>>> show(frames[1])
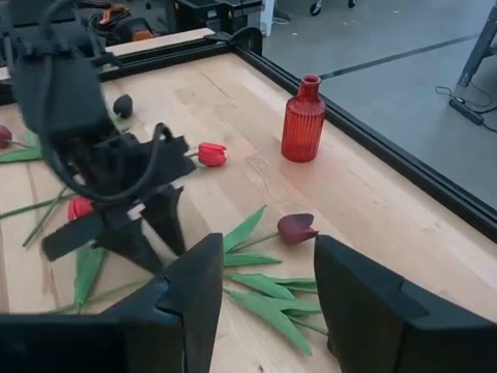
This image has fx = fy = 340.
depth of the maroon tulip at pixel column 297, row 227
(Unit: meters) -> 0.4m
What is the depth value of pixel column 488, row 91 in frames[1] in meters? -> 2.4m
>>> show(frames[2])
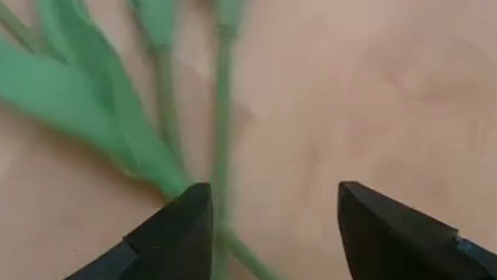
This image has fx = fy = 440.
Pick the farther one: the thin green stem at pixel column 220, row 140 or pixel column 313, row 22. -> Pixel column 313, row 22
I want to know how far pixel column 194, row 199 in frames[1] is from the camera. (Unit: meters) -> 0.5m
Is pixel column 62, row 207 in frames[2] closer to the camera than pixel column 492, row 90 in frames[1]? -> Yes
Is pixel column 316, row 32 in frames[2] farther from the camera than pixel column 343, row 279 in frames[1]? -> Yes
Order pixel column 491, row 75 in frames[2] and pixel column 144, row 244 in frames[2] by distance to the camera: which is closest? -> Pixel column 144, row 244 in frames[2]
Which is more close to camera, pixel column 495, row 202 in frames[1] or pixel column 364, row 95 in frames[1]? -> Pixel column 495, row 202 in frames[1]
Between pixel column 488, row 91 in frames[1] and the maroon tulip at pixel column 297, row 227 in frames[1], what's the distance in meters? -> 2.7m
